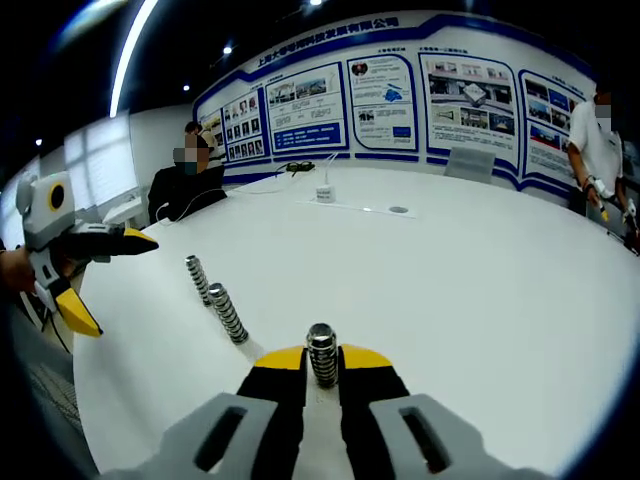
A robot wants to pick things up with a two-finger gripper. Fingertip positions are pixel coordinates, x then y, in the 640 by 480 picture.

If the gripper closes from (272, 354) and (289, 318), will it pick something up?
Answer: No

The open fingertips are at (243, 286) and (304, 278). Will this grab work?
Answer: No

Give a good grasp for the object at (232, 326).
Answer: [[221, 331], [235, 303]]

